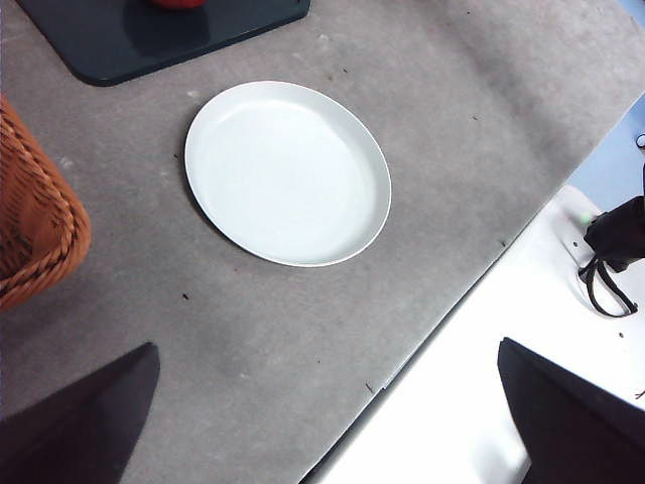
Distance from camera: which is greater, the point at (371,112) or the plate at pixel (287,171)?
the point at (371,112)

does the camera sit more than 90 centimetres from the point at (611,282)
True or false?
false

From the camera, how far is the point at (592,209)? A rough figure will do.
56 centimetres

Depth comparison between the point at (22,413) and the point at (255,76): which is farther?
the point at (255,76)

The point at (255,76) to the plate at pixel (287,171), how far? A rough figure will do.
11 centimetres

